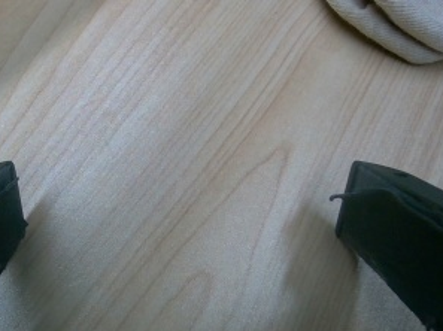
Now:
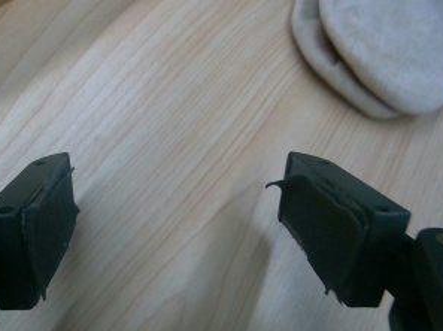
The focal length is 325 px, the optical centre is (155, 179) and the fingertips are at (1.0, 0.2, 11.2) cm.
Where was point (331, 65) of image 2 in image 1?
[359, 8]
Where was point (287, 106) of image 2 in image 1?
[312, 59]
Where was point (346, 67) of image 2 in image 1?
[378, 10]
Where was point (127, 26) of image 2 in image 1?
out of view
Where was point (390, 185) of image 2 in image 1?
[441, 136]
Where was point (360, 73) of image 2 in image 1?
[394, 15]
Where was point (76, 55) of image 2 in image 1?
[78, 29]
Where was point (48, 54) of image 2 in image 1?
[49, 30]
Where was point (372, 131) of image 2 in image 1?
[415, 78]
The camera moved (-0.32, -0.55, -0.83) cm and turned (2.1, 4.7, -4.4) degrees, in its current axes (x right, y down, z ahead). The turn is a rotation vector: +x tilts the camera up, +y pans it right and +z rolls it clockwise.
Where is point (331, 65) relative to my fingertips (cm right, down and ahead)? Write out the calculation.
In image 1: (359, 8)
Lens distortion: small
Corrected for the turn = (359, 8) rotated by (-2.1, -4.7, 4.4) degrees = (332, 44)
Shift in y = 44 − 65 = -21 px
Pixels from centre = 44 − 179 = -135 px
Depth = (focal length × move down − pixels from centre × move ahead) / shift = (325 × (-0.55) − (-135) × (-0.83)) / (-21) = (-178.75 − 112.05) / (-21) = -290.8 / (-21) = 13.8 cm
Right of the camera = (x − centre x) × depth / focal length = (331 − 155) × 13.8 / 325 = 7.5 cm
Down from the camera = (y − centre y) × depth / focal length = (65 − 179) × 13.8 / 325 = -4.8 cm
From the fingertips = (right, down, depth) − fingertips = (7.5, -4.8, 13.8) − (1.0, 0.2, 11.2) = (6.5, -5.0, 2.6) cm
Between the fingers? no
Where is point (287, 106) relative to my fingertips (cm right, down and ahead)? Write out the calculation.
In image 1: (312, 59)
Lens distortion: small
Corrected for the turn = (312, 59) rotated by (-2.1, -4.7, 4.4) degrees = (286, 87)
Shift in y = 87 − 106 = -19 px
Pixels from centre = 87 − 179 = -92 px
Depth = (focal length × move down − pixels from centre × move ahead) / shift = (325 × (-0.55) − (-92) × (-0.83)) / (-19) = (-178.75 − 76.36) / (-19) = -255.11 / (-19) = 13.4 cm
Right of the camera = (x − centre x) × depth / focal length = (287 − 155) × 13.4 / 325 = 5.4 cm
Down from the camera = (y − centre y) × depth / focal length = (106 − 179) × 13.4 / 325 = -3.0 cm
From the fingertips = (right, down, depth) − fingertips = (5.4, -3.0, 13.4) − (1.0, 0.2, 11.2) = (4.4, -3.2, 2.2) cm
Between the fingers? no
